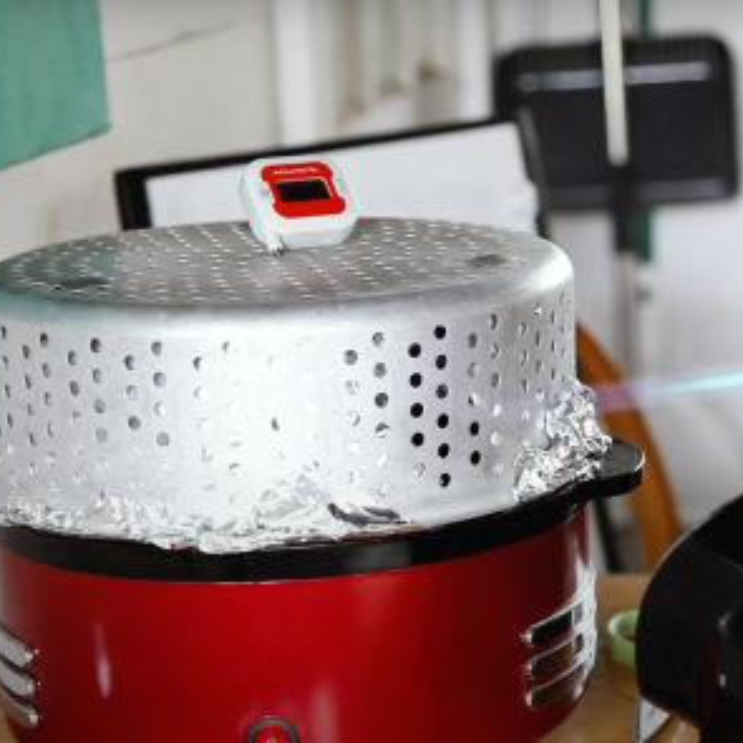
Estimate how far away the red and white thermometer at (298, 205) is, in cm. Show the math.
Edge pixels: (242, 206), (356, 206)
True size: about 6.6 cm
Size in pixels = 356 - 242 = 114 px
Focal length: about 1500 px
Distance from the camera = focal length * true size / size in pixels = 1500 * 6.6 / 114 = 86.8 cm
